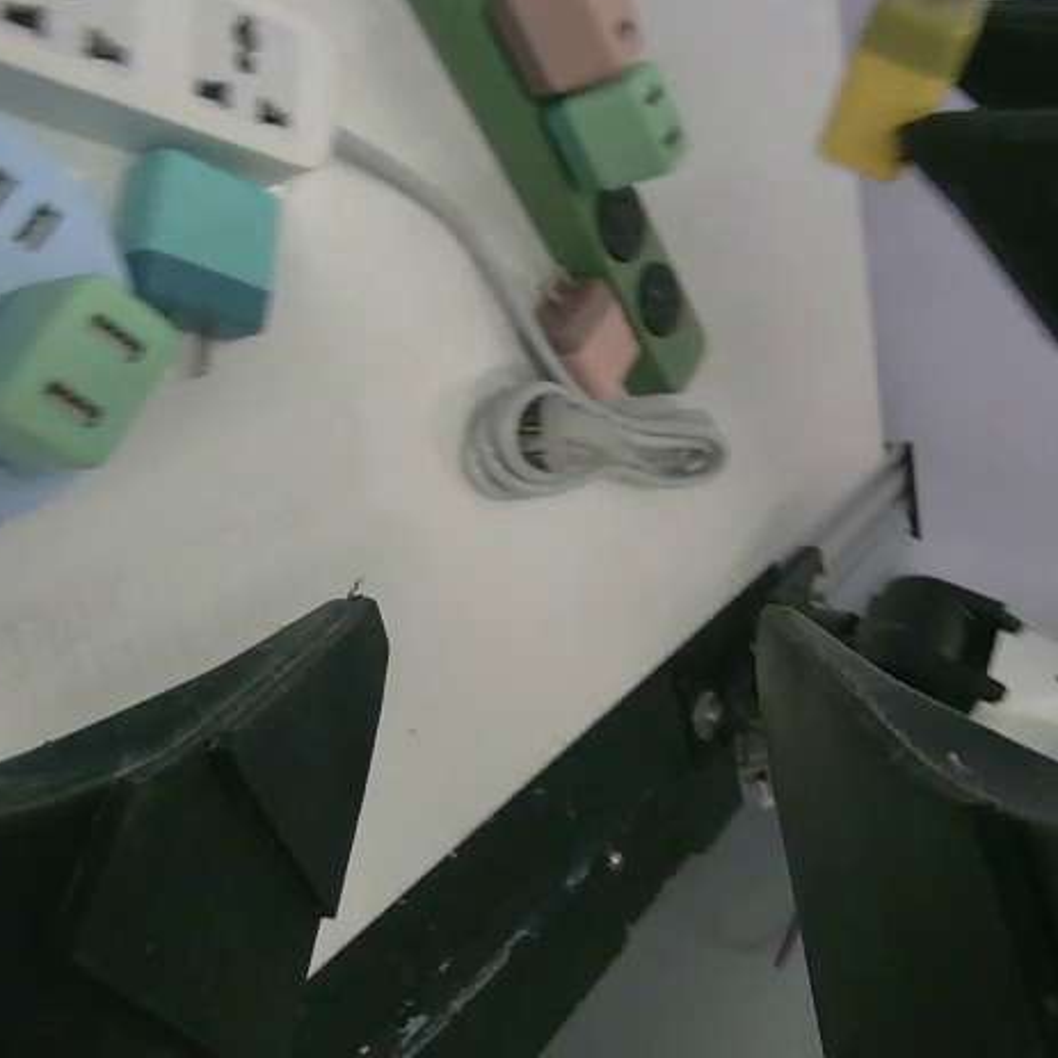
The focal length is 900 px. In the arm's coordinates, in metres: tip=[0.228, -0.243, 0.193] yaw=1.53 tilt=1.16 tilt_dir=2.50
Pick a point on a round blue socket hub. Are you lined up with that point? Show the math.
Round blue socket hub: pixel (3, 222)
Going straight down, the gripper lands at: (92, 556)
Error right in the image ≈ -0.032 m
Error up in the image ≈ 0.086 m
Image right, in the arm's axes = (cos(yaw), sin(yaw)) = (cos(1.53), sin(1.53)) = (0.041, 0.999)
Image up, in the arm's axes = (-sin(yaw), cos(yaw)) = (-0.999, 0.041)
Move = error right × image right + error up × image up = -0.032 × (0.041, 0.999) + 0.086 × (-0.999, 0.041) = (-0.087, -0.028) m
New position = tip + move = (0.228, -0.243) + (-0.087, -0.028) = (0.141, -0.271) m
Distance to move = √((-0.087)² + (-0.028)²) = 0.091 m
Lined up (within 0.02 m)? 0.091 ≥ 0.02, so no
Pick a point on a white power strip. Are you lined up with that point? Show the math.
White power strip: pixel (131, 53)
Going straight down, the gripper lands at: (92, 556)
Error right in the image ≈ -0.002 m
Error up in the image ≈ 0.137 m
Image right, in the arm's axes = (cos(yaw), sin(yaw)) = (cos(1.53), sin(1.53)) = (0.041, 0.999)
Image up, in the arm's axes = (-sin(yaw), cos(yaw)) = (-0.999, 0.041)
Move = error right × image right + error up × image up = -0.002 × (0.041, 0.999) + 0.137 × (-0.999, 0.041) = (-0.137, 0.004) m
New position = tip + move = (0.228, -0.243) + (-0.137, 0.004) = (0.091, -0.239) m
Distance to move = √((-0.137)² + 0.004²) = 0.137 m
Lined up (within 0.02 m)? 0.137 ≥ 0.02, so no
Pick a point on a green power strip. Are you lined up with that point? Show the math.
Green power strip: pixel (597, 234)
Going straight down, the gripper lands at: (92, 556)
Error right in the image ≈ 0.204 m
Error up in the image ≈ 0.134 m
Image right, in the arm's axes = (cos(yaw), sin(yaw)) = (cos(1.53), sin(1.53)) = (0.041, 0.999)
Image up, in the arm's axes = (-sin(yaw), cos(yaw)) = (-0.999, 0.041)
Move = error right × image right + error up × image up = 0.204 × (0.041, 0.999) + 0.134 × (-0.999, 0.041) = (-0.126, 0.209) m
New position = tip + move = (0.228, -0.243) + (-0.126, 0.209) = (0.102, -0.034) m
Distance to move = √((-0.126)² + 0.209²) = 0.244 m
Lined up (within 0.02 m)? 0.244 ≥ 0.02, so no
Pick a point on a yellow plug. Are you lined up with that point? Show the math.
Yellow plug: pixel (922, 30)
Going straight down, the gripper lands at: (92, 556)
Error right in the image ≈ 0.112 m
Error up in the image ≈ 0.135 m
Image right, in the arm's axes = (cos(yaw), sin(yaw)) = (cos(1.53), sin(1.53)) = (0.041, 0.999)
Image up, in the arm's axes = (-sin(yaw), cos(yaw)) = (-0.999, 0.041)
Move = error right × image right + error up × image up = 0.112 × (0.041, 0.999) + 0.135 × (-0.999, 0.041) = (-0.130, 0.117) m
New position = tip + move = (0.228, -0.243) + (-0.130, 0.117) = (0.098, -0.126) m
Distance to move = √((-0.130)² + 0.117²) = 0.175 m
Lined up (within 0.02 m)? 0.175 ≥ 0.02, so no
